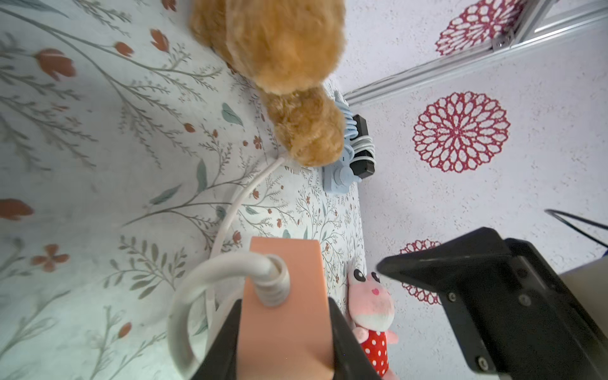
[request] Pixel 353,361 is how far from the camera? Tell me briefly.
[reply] It's about 62 mm away.
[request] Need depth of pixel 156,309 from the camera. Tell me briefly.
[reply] The depth is 138 mm.
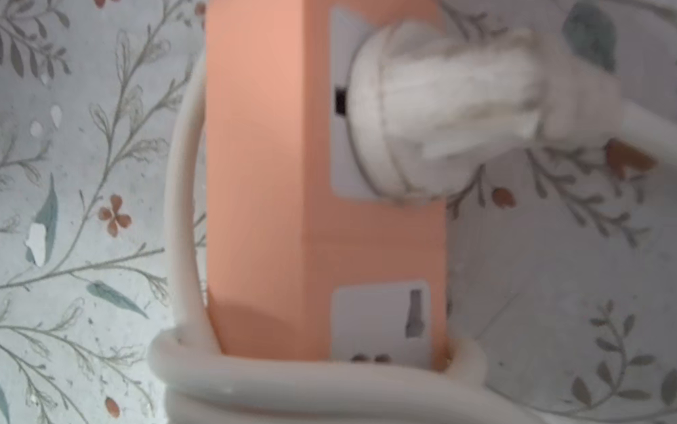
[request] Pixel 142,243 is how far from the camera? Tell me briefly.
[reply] It's about 162 mm away.
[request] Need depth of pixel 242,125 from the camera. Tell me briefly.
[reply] The depth is 95 mm.
